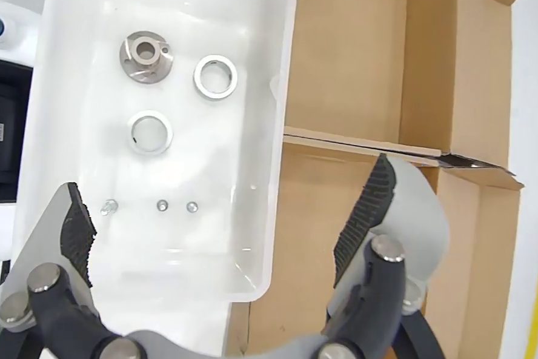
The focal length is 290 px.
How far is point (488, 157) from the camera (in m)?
0.465
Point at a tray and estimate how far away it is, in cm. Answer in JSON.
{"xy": [284, 6], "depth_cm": 26.5}
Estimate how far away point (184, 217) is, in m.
0.331
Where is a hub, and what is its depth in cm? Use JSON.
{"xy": [146, 57], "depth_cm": 31.0}
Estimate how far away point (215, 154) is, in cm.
33.6
